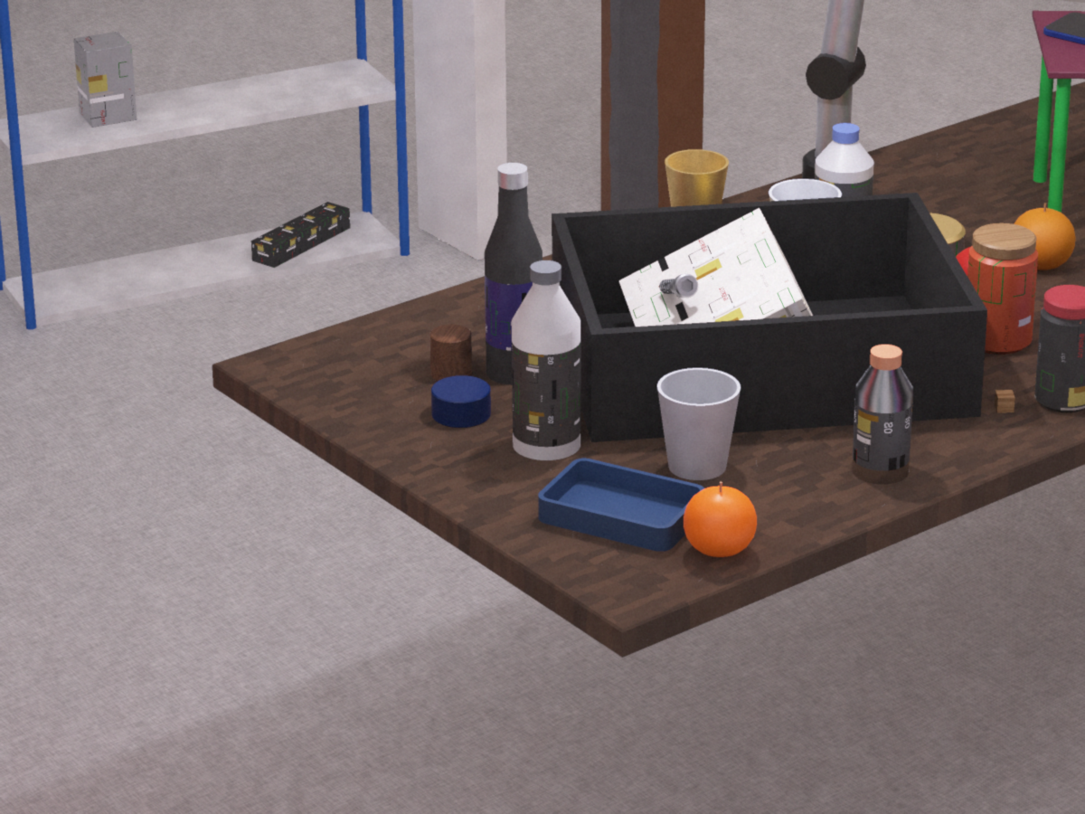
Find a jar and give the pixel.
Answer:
[1005, 283]

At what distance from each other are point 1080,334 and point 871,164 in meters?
0.468

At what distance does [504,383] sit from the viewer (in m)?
3.276

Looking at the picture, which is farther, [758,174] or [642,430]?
[758,174]

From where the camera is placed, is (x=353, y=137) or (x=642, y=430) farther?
(x=353, y=137)

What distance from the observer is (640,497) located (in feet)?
10.008

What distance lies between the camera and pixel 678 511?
3.026 metres

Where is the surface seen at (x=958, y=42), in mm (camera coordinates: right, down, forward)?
(809, -707, 6124)

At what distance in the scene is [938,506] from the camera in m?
3.052

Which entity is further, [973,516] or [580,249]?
[973,516]

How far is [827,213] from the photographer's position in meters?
3.399

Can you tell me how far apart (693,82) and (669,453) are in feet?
7.330

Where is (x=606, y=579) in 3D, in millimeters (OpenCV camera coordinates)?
(59, 160, 2918)

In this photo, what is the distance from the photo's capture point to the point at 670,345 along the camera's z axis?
312.2 cm

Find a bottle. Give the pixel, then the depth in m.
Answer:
(507,269), 3.215 m

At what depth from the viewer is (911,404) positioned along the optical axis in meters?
3.059

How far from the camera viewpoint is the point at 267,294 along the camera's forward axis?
511.7 centimetres

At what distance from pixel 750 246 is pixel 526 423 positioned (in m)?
0.341

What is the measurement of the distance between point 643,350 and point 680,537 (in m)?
0.229
